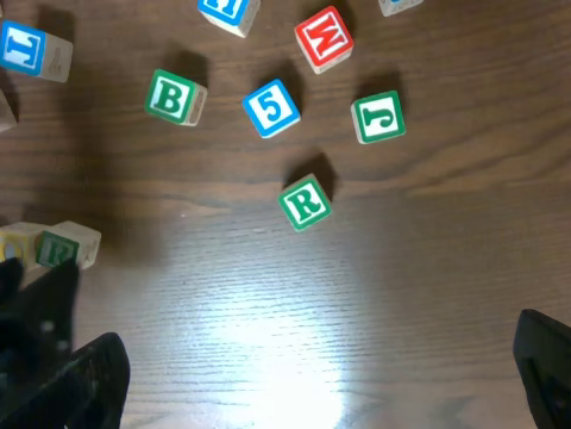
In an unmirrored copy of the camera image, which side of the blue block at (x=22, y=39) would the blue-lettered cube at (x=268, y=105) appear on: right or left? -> Right
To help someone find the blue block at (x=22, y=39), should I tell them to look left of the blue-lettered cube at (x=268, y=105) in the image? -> Yes
